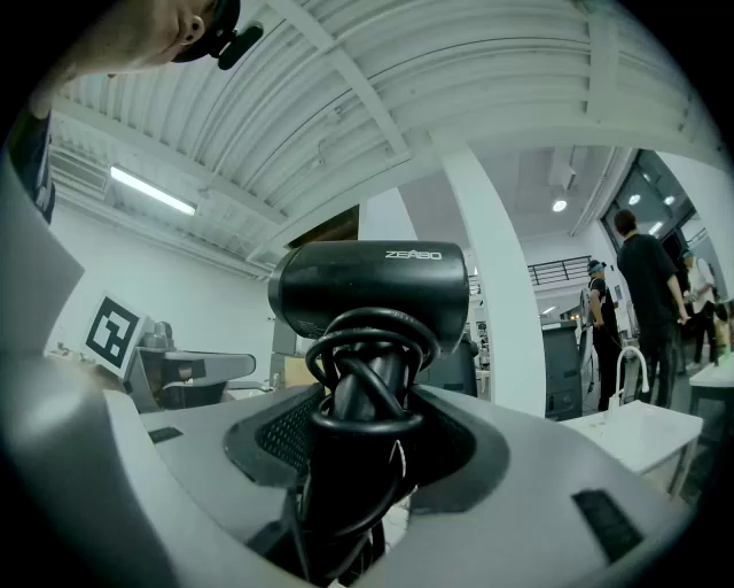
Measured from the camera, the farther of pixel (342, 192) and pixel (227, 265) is pixel (227, 265).
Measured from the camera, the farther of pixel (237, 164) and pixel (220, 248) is pixel (220, 248).
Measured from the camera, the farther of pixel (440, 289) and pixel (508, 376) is pixel (508, 376).
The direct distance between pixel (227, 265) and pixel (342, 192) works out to 2.5 metres.
